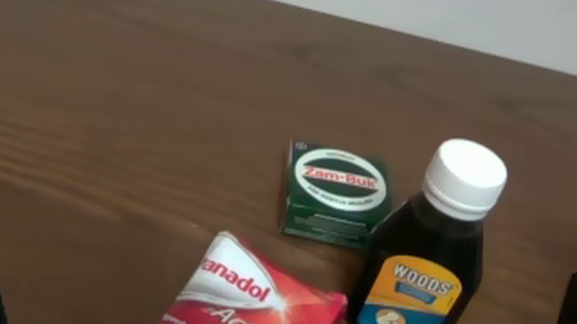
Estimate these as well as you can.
### Taking the white cap at (464, 186) as zero, is the gripper's sideways error toward the camera's left or right?
left

### Looking at this photo's reflection in a mirror, which side of the picture is the white cap at (464, 186) on, left or right?
left

